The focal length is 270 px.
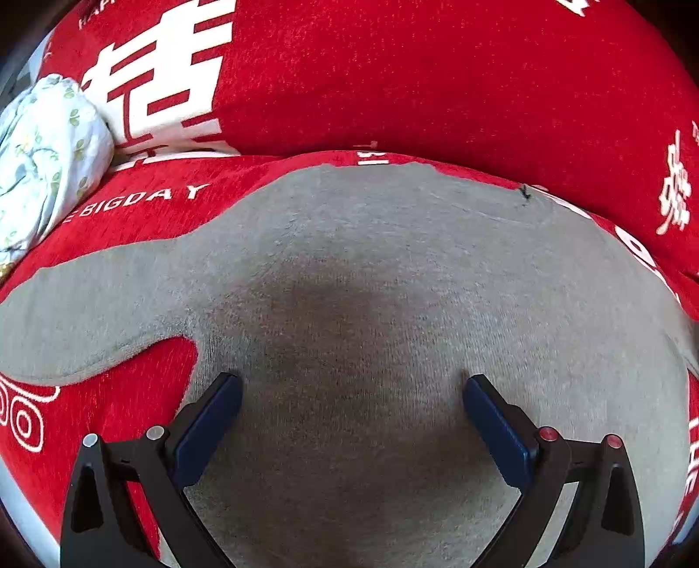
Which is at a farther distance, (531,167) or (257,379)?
(531,167)

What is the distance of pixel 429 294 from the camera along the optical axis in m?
0.14

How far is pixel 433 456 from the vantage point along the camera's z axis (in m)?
0.09

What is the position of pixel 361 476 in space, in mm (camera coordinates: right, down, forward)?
(3, 68, 87)

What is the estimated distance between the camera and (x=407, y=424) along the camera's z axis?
10.0 cm

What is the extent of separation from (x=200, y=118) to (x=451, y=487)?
16.24 inches

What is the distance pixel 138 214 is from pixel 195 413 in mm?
254

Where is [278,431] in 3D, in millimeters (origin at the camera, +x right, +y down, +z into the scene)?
(-29, 53, 95)

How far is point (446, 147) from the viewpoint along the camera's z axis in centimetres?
27.0

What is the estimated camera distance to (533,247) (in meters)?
0.18

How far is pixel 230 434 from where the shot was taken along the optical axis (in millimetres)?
93

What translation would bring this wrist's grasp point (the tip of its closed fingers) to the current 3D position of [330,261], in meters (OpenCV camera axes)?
(-0.012, -0.056, 0.026)

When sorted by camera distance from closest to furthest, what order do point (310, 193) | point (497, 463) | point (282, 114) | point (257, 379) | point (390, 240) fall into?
point (497, 463), point (257, 379), point (390, 240), point (310, 193), point (282, 114)

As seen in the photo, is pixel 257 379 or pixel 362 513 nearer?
pixel 362 513

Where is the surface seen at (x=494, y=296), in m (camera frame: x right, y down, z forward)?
(0.086, -0.001, 0.146)

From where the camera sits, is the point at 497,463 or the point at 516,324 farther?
the point at 516,324

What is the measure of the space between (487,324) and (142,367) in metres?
0.20

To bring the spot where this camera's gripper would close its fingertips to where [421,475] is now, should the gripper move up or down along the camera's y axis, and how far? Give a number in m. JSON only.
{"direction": "down", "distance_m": 0.035}

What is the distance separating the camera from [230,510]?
74mm

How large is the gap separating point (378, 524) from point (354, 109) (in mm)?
339

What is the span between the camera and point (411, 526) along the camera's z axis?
0.244 feet

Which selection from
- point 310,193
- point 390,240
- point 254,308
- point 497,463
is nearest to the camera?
point 497,463

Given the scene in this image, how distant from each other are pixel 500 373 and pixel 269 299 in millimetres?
123

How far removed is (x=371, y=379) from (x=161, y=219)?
0.833 feet

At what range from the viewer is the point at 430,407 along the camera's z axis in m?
0.10

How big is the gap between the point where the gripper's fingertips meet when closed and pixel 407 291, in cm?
5.1

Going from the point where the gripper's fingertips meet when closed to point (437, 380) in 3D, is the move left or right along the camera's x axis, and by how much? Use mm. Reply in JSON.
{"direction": "right", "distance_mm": 38}
